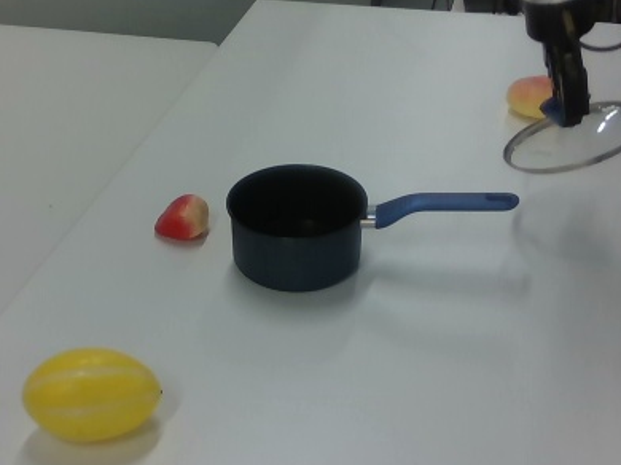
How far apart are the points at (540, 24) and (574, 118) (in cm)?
13.0
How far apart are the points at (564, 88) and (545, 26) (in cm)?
7.3
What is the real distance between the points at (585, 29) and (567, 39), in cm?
2.2
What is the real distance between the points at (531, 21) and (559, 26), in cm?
3.4
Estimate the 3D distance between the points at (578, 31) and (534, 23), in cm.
4.8
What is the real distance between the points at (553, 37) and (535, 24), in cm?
2.4
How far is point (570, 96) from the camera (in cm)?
110.2
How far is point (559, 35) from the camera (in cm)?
108.3
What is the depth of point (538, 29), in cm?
109.1
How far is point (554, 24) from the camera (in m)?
1.075
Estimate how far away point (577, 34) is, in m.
1.081
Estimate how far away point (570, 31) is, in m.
1.077
